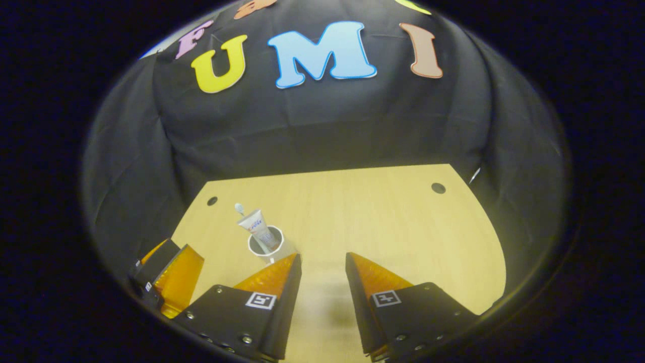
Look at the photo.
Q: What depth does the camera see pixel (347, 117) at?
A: 51.3 centimeters
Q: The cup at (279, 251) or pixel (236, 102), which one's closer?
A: the cup at (279, 251)
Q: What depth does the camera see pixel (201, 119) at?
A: 52.4 centimeters
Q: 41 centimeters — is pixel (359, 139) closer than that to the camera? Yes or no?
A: no
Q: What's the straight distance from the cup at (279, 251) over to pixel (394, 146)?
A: 56.0 centimeters
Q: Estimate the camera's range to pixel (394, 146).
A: 57.3 centimeters
